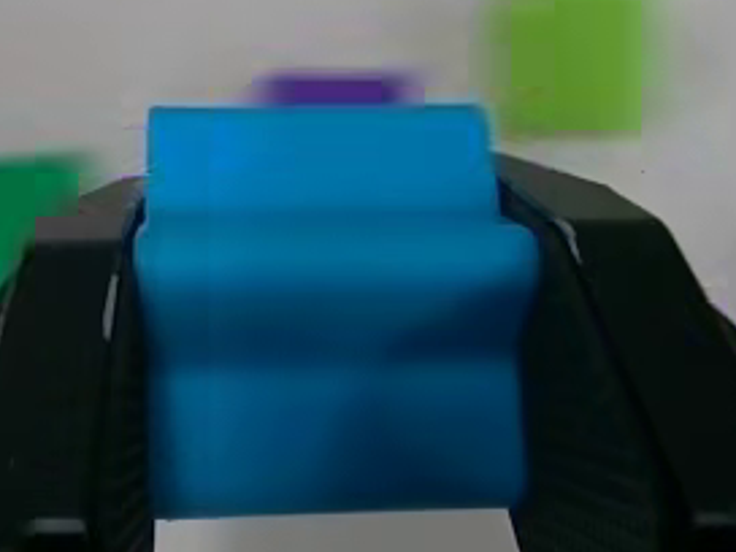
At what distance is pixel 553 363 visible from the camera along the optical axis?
0.076m

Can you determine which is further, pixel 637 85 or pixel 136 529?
pixel 637 85

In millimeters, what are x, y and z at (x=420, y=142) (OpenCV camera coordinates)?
(4, -10, 83)

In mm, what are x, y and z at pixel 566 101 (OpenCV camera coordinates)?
(40, -36, 221)

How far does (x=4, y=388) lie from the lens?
63mm

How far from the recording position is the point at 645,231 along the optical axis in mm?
77

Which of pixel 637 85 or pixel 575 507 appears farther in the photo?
pixel 637 85

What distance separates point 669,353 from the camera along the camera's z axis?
0.069 meters

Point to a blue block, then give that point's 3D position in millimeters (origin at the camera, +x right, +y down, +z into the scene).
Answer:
(336, 307), at (-2, 2, 75)

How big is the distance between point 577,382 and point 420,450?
14mm

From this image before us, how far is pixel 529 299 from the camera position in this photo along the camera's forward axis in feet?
0.261

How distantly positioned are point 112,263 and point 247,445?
0.65 inches

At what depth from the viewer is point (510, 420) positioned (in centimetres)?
8.2

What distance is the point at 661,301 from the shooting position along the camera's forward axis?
0.236 feet

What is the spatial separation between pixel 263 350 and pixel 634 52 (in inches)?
6.52

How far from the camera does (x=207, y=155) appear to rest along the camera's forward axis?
79mm

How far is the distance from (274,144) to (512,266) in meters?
0.020

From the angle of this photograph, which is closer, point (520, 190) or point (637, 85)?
point (520, 190)
